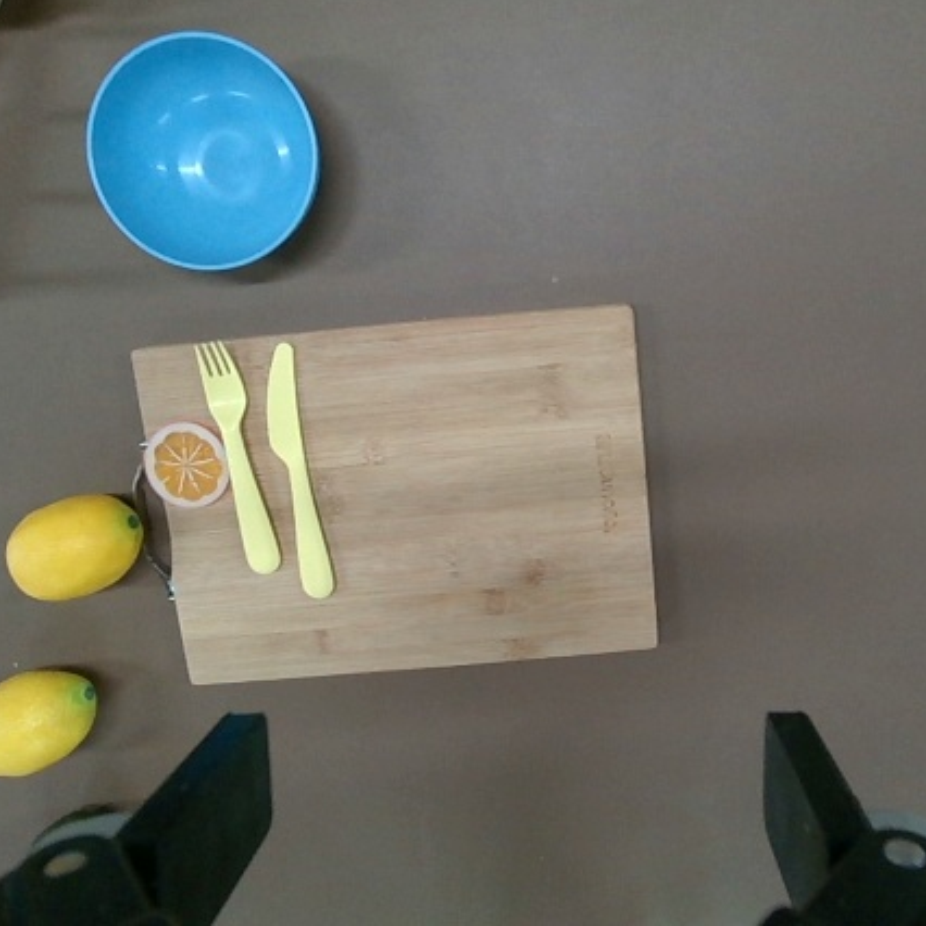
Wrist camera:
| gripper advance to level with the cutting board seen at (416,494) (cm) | 40 |
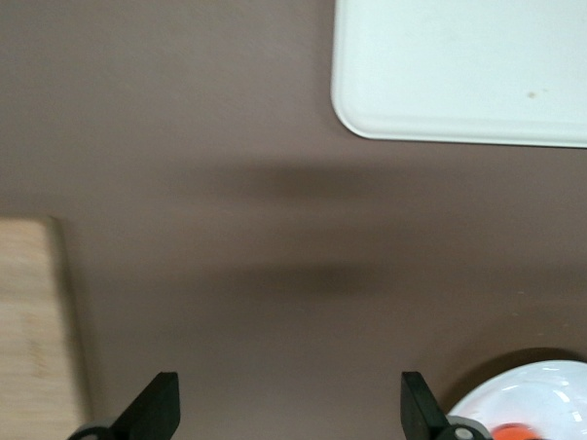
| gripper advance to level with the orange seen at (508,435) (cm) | 23 |
